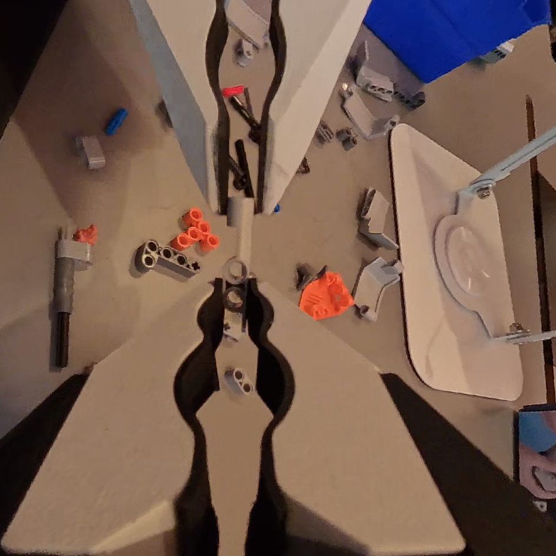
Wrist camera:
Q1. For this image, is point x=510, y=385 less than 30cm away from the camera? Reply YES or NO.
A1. NO

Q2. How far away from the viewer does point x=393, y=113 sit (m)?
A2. About 0.431m

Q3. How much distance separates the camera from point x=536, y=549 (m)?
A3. About 0.064m

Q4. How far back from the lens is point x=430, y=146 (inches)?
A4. About 17.7in

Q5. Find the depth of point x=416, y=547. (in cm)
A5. About 6.2cm

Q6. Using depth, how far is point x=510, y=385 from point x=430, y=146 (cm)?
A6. About 22.2cm

